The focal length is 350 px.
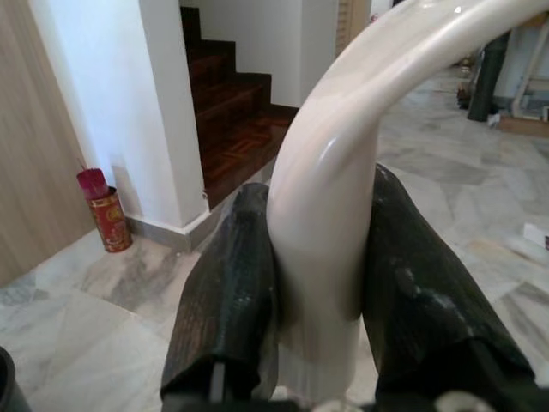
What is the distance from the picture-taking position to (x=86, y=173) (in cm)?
112.3

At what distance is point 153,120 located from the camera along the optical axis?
1.00 meters

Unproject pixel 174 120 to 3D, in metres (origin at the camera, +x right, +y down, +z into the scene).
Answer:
(-0.300, -0.232, 1.028)

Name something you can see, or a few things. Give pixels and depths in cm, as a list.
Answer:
- white wall (164, 102): 97.9 cm

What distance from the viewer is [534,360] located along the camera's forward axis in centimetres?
85.9

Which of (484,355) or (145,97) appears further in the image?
(145,97)

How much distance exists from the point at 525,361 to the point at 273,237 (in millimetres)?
71

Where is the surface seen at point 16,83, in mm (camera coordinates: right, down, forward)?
(-762, -337, 1021)

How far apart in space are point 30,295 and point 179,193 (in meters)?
0.56

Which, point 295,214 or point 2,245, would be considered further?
point 2,245

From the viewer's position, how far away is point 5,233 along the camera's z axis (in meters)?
1.09

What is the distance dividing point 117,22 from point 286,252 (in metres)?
1.04

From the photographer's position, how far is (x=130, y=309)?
1026 mm

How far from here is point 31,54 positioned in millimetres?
1038

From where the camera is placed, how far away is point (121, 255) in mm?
1245

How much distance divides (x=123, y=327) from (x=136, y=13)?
835 mm

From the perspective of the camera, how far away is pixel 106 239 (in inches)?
48.36

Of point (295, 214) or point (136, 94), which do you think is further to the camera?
point (136, 94)
